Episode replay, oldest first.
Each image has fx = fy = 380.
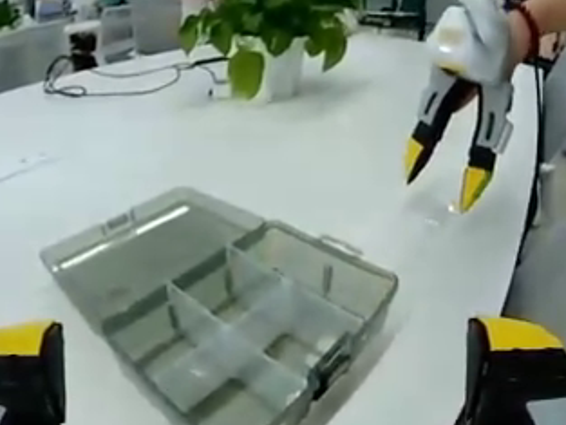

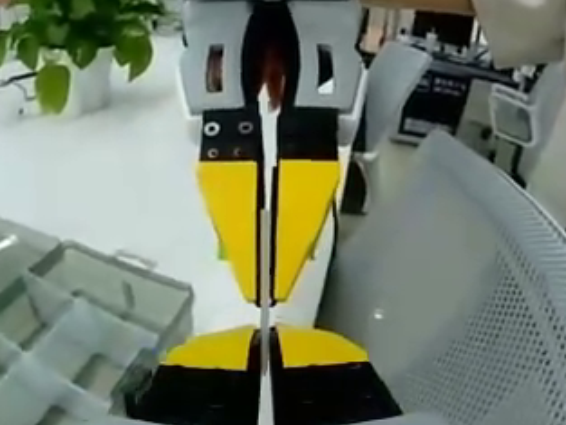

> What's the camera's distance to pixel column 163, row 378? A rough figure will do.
8 cm or so.
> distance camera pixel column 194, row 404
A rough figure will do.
It's about 7 cm away.
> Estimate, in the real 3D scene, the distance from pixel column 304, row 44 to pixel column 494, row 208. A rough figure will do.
Roughly 15 cm.
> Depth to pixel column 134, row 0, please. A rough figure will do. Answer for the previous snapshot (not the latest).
195 cm, roughly.
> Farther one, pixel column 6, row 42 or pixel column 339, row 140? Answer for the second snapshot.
I'd go with pixel column 6, row 42.
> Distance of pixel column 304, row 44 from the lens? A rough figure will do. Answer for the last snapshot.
Somewhere near 15 cm.
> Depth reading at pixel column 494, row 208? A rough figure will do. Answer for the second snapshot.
About 21 cm.
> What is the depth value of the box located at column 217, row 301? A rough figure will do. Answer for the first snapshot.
Estimated at 28 cm.
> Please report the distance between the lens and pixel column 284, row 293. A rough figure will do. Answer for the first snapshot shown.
Roughly 25 cm.
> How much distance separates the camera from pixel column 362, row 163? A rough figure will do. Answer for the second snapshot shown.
115 cm or so.
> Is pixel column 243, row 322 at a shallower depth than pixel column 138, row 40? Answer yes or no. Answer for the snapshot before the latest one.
Yes
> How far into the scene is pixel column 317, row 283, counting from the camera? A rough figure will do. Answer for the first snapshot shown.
Looks like 30 cm.
